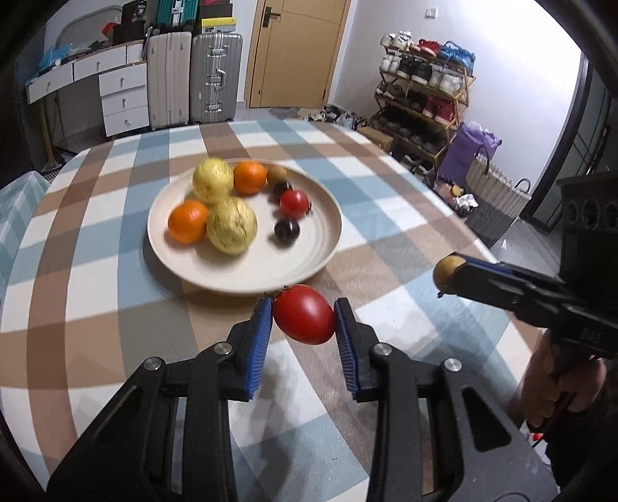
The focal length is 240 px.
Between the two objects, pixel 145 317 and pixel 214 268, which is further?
pixel 214 268

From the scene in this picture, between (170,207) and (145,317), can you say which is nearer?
(145,317)

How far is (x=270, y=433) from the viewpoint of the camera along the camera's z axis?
0.136 meters

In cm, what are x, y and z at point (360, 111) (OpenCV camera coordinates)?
(73.9, -167.1, 264.9)

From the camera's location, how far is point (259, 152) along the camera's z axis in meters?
0.439

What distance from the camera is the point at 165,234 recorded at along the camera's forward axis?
0.784 feet

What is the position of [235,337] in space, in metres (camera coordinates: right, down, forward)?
(-0.027, 0.038, 0.086)

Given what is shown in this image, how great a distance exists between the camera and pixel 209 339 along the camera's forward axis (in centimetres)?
18.2

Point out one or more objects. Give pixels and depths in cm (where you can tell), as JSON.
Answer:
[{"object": "red tomato", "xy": [305, 314], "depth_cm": 10.8}, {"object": "shoe rack", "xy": [421, 97], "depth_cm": 153.1}, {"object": "cream plate", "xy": [309, 263]}]

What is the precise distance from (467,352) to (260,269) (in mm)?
263

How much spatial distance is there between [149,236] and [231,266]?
94 mm

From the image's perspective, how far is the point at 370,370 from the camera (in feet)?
0.225

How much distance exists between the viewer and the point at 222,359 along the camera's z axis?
0.070 meters

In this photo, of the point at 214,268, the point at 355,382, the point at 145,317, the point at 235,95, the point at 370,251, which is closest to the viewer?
the point at 355,382

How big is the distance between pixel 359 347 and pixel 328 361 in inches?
5.03

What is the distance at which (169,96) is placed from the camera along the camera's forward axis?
4.844 ft

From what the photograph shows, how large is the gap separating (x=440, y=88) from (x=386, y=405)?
77.24 inches

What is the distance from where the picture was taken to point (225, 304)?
211mm
